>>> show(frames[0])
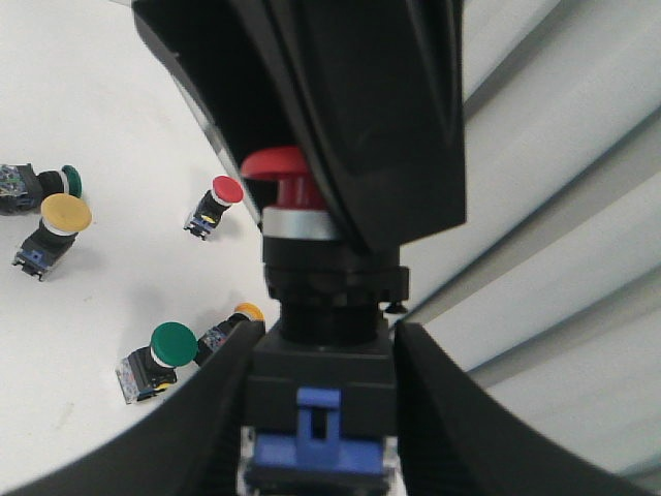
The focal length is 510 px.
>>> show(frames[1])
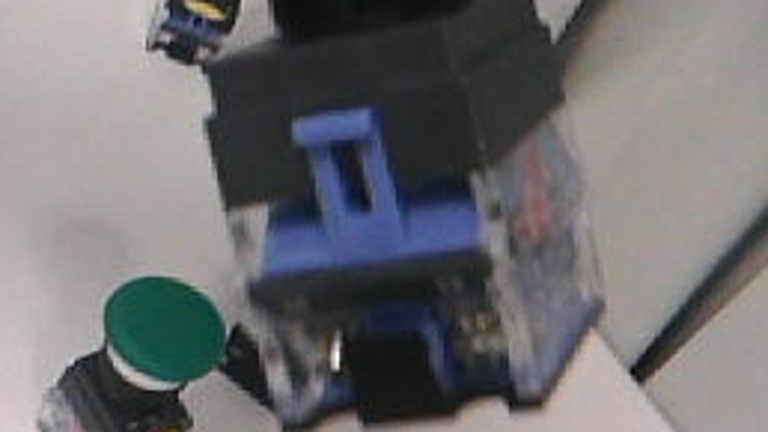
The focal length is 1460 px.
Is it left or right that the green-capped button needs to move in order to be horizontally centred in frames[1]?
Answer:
right
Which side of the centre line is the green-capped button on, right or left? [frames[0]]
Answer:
left
